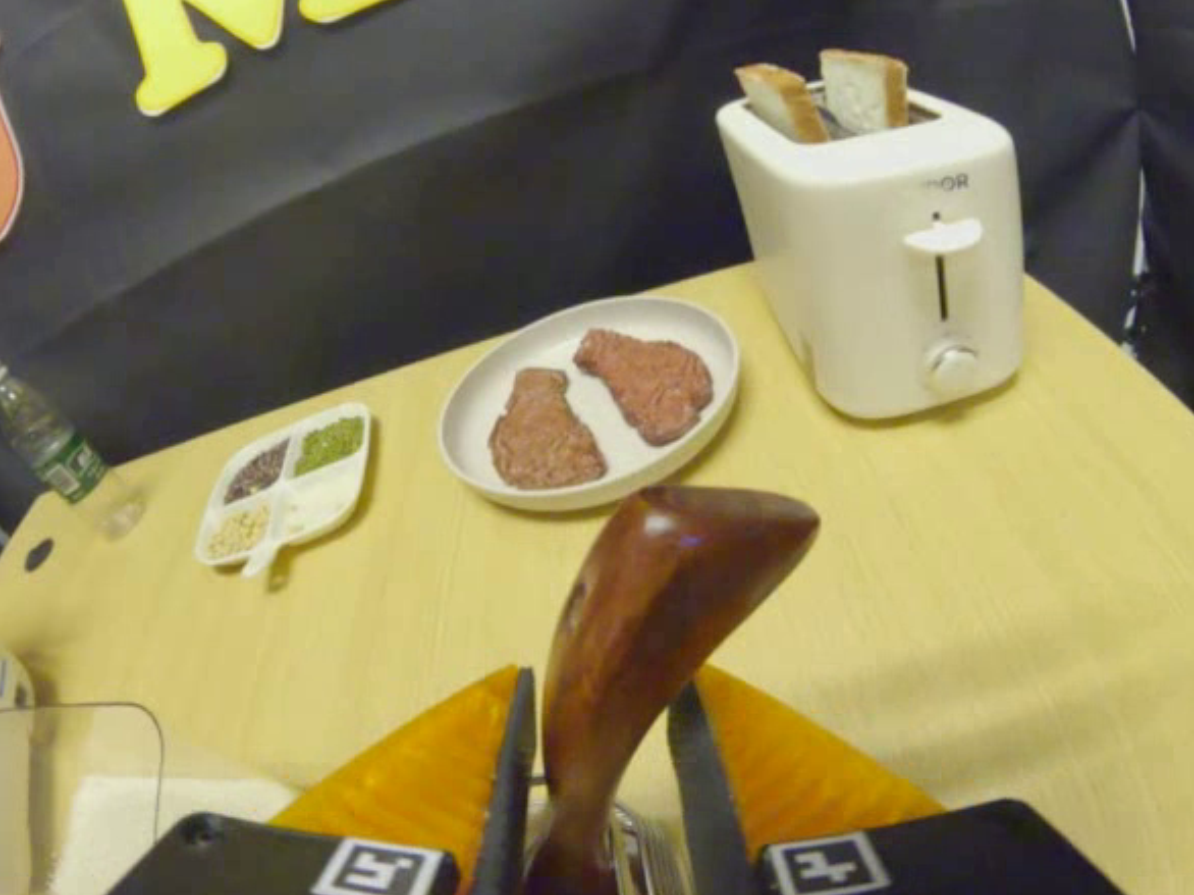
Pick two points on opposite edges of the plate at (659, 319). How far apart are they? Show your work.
Real size ≈ 20.5 cm
Opposite edges: (448, 464), (735, 344)
Size in pixels = √((735 - 448)² + (464 - 344)²) = 311 px
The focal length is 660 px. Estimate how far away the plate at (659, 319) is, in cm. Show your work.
Depth = focal length · real size / size in pixels = 660 · 20.5 / 311 = 43.5 cm
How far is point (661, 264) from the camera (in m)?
0.650
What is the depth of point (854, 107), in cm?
32.4
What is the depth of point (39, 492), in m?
0.726
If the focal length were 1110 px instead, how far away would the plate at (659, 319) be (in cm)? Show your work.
Depth = focal length · real size / size in pixels = 1110 · 20.5 / 311 = 73.2 cm
